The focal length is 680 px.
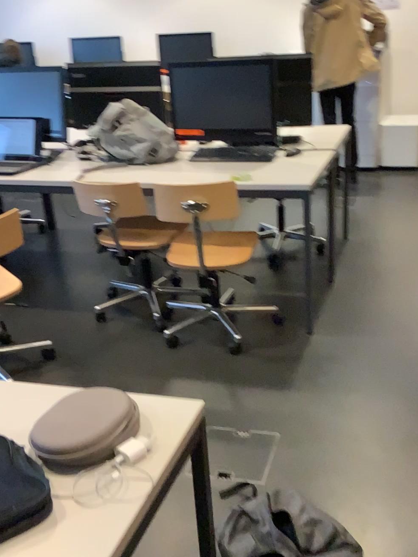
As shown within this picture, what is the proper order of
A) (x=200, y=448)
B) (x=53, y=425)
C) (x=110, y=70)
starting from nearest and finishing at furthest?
1. (x=53, y=425)
2. (x=200, y=448)
3. (x=110, y=70)

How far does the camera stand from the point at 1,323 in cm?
346

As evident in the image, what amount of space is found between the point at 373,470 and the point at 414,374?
0.65 meters

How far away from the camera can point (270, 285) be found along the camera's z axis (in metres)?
3.69

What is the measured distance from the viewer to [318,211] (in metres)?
3.30

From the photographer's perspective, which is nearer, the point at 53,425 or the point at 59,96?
the point at 53,425

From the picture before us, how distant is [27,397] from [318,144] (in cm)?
256

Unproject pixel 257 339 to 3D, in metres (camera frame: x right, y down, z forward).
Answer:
(0.23, 0.29, 3.16)

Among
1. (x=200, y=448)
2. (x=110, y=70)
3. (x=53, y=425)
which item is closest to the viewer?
(x=53, y=425)

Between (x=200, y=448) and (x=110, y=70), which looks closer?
(x=200, y=448)

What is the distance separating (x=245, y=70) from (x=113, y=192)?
92 cm

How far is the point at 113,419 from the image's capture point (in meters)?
1.24

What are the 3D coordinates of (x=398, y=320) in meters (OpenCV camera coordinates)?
(0.91, 0.20, 3.22)

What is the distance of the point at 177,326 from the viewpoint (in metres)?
3.34

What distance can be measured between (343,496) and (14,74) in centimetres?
287

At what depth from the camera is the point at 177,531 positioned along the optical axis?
203 centimetres

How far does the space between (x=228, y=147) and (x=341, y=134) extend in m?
0.80

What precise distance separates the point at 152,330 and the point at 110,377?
50 centimetres

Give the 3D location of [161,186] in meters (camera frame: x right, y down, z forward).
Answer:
(-0.21, -0.41, 3.01)

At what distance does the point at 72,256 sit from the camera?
4403 millimetres

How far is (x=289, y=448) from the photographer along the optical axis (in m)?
2.39

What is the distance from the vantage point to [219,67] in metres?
3.42
